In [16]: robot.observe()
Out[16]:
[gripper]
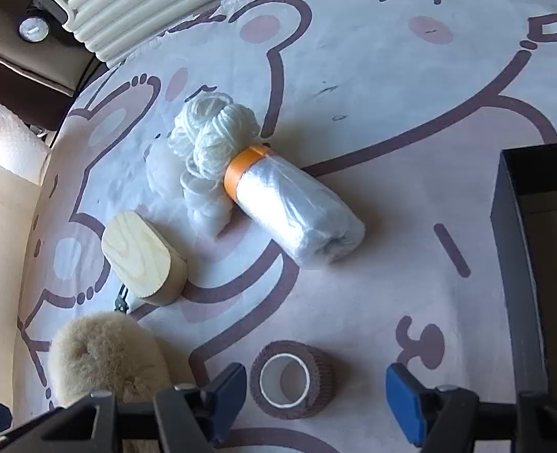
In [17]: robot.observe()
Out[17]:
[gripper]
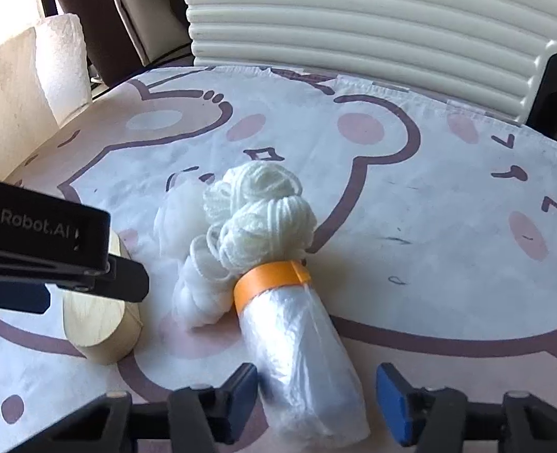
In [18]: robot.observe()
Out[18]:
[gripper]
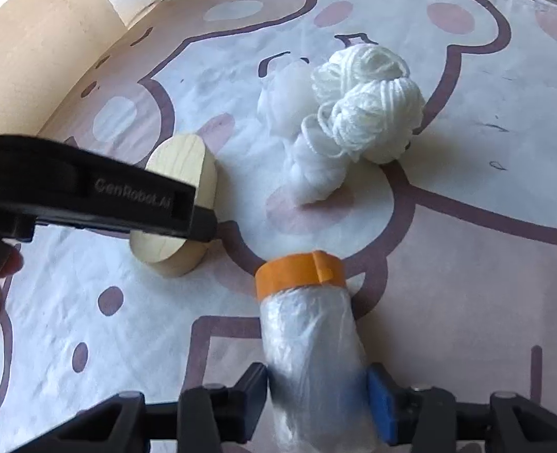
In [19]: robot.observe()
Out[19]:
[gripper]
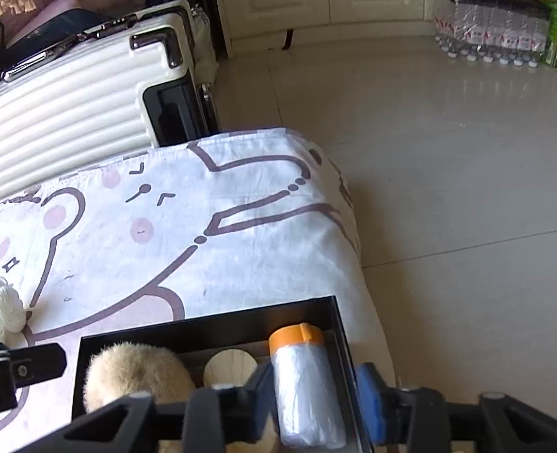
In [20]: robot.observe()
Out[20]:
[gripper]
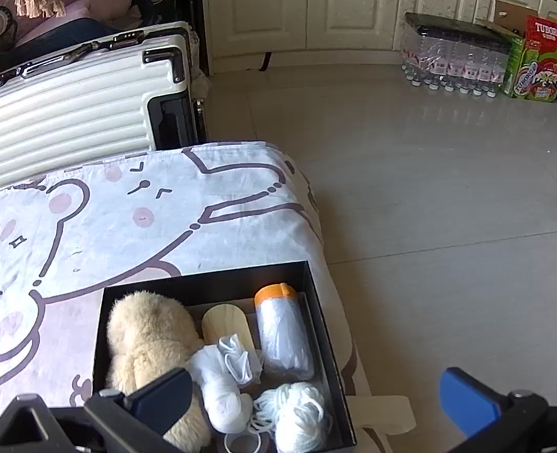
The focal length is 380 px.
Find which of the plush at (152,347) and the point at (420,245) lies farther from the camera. The point at (420,245)
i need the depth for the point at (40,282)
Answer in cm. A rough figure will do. About 44cm
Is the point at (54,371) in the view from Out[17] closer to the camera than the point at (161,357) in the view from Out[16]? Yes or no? Yes
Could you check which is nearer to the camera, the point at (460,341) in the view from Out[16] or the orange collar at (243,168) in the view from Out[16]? The point at (460,341) in the view from Out[16]
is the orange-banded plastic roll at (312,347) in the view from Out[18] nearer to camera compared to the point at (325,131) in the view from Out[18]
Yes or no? Yes
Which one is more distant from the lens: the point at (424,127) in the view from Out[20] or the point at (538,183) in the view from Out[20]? The point at (424,127) in the view from Out[20]
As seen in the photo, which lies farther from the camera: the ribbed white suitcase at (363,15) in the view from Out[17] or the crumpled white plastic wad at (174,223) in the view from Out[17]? The ribbed white suitcase
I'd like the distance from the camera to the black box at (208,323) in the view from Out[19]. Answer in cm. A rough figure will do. About 27cm
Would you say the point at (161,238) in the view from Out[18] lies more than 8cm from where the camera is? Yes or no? Yes
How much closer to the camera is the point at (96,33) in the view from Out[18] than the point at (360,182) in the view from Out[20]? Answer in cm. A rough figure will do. 45cm
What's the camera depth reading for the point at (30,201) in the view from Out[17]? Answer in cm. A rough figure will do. About 9cm
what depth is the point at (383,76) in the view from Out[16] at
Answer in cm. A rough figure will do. About 27cm
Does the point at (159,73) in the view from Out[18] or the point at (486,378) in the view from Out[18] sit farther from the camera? The point at (159,73) in the view from Out[18]
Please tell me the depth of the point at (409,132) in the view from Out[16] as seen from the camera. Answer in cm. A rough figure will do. About 25cm
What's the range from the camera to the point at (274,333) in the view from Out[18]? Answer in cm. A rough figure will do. About 13cm
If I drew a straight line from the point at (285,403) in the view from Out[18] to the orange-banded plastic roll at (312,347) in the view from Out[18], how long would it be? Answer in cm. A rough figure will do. About 2cm
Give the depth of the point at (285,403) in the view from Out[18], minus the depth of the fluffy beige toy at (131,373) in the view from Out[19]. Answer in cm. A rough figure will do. -11cm
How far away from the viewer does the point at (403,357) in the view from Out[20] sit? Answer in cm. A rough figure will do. About 53cm
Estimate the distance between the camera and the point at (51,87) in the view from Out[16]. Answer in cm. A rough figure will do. About 50cm
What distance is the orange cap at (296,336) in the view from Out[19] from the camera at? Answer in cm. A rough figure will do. About 27cm
